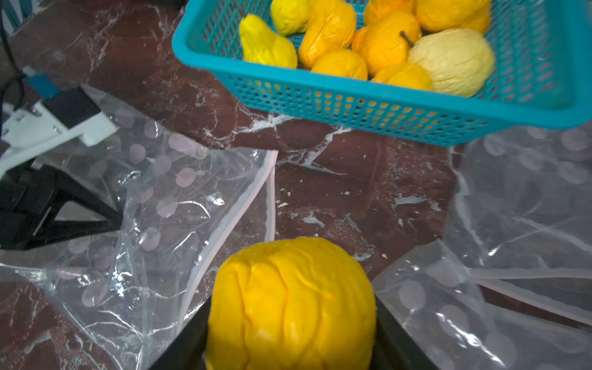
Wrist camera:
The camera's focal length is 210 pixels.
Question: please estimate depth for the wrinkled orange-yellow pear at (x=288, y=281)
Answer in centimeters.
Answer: 6.7

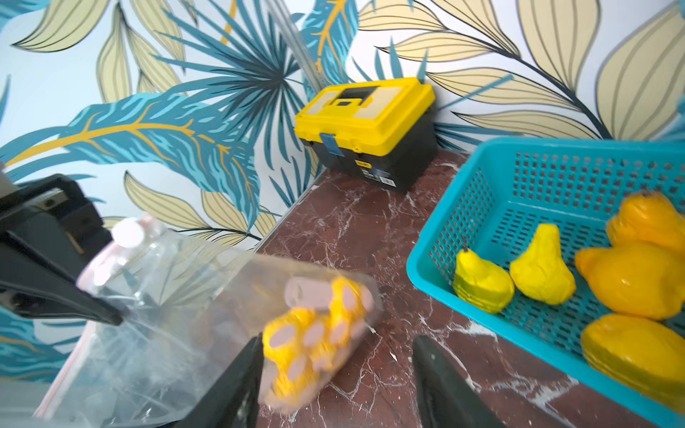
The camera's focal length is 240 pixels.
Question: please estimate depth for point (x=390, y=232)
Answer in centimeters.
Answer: 50.6

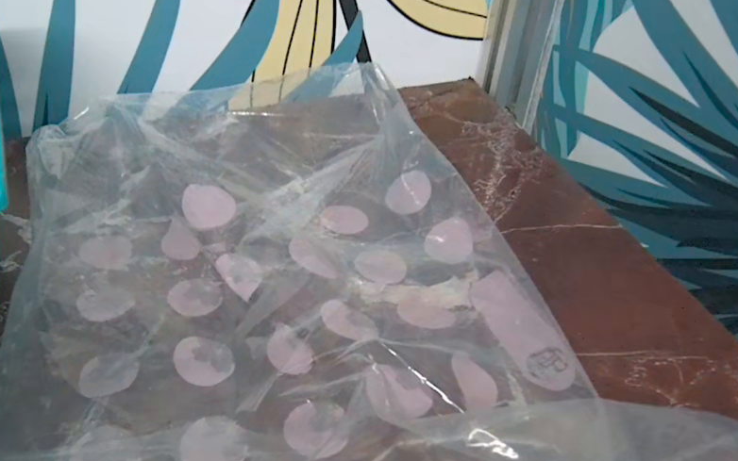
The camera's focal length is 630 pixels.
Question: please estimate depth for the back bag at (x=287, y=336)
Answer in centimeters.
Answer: 27.6

